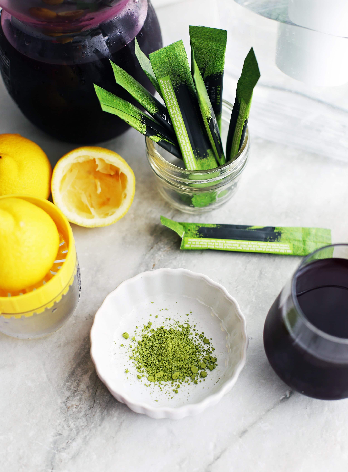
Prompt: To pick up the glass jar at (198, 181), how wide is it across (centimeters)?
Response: Something like 7.2 cm.

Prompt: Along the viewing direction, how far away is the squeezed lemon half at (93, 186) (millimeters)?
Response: That's 498 mm.

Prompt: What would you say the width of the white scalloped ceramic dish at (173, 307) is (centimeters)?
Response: I'd put it at 10.9 cm.

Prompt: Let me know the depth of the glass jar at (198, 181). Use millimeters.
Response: It's about 460 mm away.

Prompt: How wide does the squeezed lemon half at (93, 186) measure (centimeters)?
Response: 6.5 cm

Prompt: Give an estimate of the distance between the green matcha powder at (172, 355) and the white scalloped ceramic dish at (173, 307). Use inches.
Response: Roughly 1.6 in in a straight line.

